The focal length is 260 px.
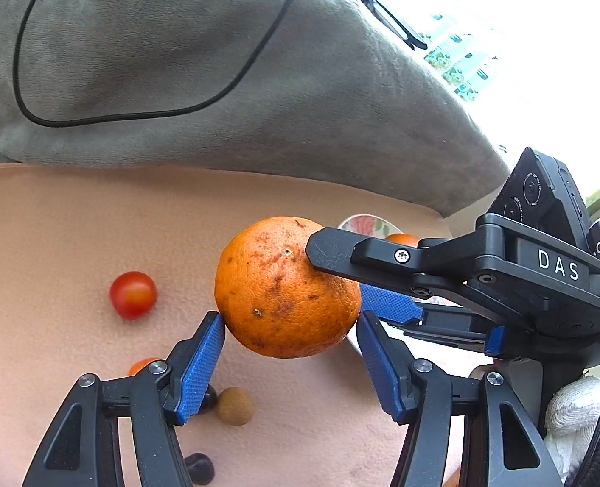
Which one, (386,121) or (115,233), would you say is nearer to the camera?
(115,233)

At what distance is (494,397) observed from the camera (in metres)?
0.054

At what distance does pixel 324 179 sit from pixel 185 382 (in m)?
0.266

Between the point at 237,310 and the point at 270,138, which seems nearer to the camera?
the point at 237,310

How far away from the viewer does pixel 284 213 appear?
269 millimetres

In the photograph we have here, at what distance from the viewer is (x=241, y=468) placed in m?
0.140

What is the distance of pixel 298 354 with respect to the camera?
0.108 metres

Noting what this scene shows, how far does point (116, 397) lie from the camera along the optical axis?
59 mm

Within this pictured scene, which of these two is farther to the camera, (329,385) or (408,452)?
(329,385)

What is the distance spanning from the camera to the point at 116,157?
0.166m

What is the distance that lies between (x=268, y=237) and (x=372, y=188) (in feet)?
0.883

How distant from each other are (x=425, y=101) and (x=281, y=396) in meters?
0.290

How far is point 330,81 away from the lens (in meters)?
0.164

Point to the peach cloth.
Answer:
(51, 229)

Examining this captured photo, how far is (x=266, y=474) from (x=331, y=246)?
0.623 ft

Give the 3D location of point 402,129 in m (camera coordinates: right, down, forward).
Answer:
(0.102, -0.114, 0.231)

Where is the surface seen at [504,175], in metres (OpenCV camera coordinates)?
(0.374, -0.126, 0.359)

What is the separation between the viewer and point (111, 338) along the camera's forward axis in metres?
0.140
